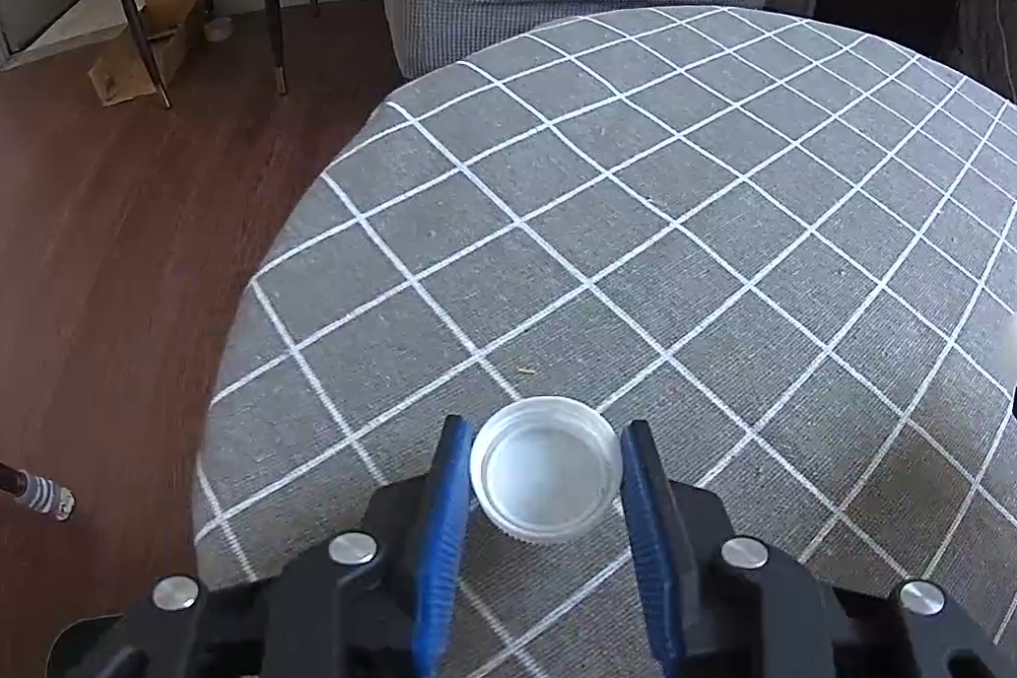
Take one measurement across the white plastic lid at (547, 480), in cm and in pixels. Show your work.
Real size ≈ 3.2 cm
Edges: (537, 396), (556, 543)
Size in pixels = √((556 - 537)² + (543 - 396)²) = 148 px
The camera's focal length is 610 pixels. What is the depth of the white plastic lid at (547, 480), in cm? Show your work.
Distance from the camera = focal length × real size / size in pixels = 610 × 3.2 / 148 = 13.2 cm
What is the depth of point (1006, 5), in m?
1.09
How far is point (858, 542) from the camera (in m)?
0.13
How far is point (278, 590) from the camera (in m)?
0.06
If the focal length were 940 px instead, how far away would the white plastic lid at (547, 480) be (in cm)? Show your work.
Distance from the camera = focal length × real size / size in pixels = 940 × 3.2 / 148 = 20.3 cm
